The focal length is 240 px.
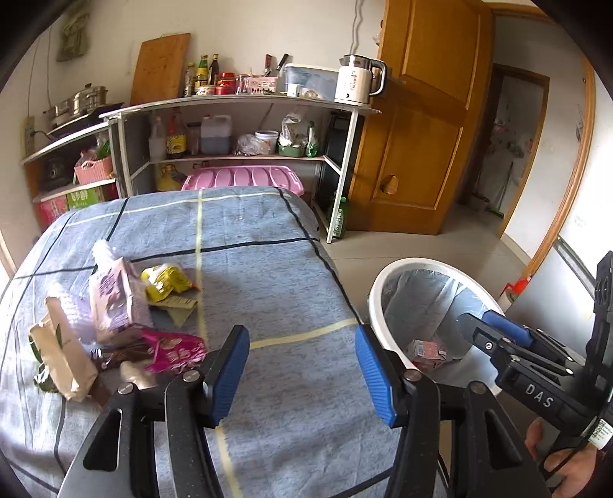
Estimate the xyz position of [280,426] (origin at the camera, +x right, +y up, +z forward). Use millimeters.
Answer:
(-18, -123, 152)

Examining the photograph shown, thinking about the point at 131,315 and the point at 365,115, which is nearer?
the point at 131,315

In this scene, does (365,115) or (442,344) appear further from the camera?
(365,115)

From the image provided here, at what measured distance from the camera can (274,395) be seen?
173 mm

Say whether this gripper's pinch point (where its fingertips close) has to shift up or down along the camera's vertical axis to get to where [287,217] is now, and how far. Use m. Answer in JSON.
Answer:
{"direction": "up", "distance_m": 0.120}

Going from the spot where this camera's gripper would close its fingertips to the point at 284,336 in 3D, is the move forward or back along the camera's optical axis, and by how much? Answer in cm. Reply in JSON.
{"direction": "forward", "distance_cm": 9.0}

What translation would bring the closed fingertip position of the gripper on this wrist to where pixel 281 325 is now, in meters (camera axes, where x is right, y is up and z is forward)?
(-0.022, -0.023, 0.099)

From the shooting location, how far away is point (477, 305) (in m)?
0.32

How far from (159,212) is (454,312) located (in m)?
0.56

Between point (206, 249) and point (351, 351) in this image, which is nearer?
point (351, 351)

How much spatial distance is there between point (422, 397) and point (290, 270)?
237 millimetres

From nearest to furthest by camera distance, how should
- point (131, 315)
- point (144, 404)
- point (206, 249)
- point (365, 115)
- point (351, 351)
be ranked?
point (144, 404), point (131, 315), point (351, 351), point (206, 249), point (365, 115)

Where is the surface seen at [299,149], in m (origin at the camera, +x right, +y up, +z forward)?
(-0.027, 0.633, 1.144)

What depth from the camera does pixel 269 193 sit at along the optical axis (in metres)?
0.45

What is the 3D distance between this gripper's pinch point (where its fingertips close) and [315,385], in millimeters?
85

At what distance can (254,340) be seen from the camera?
8.34 inches

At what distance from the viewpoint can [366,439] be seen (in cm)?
14.9

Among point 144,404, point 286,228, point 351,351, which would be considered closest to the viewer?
point 144,404

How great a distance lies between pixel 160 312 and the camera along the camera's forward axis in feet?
0.71

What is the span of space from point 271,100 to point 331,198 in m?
0.64

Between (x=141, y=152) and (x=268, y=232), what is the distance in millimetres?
1085

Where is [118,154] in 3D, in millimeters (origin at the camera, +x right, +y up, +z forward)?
(-789, 484, 682)

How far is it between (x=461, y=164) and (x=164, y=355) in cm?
169.4

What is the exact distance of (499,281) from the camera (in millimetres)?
1268

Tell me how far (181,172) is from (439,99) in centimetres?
150.8

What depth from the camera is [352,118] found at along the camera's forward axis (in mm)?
847

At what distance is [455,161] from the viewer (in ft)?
3.80
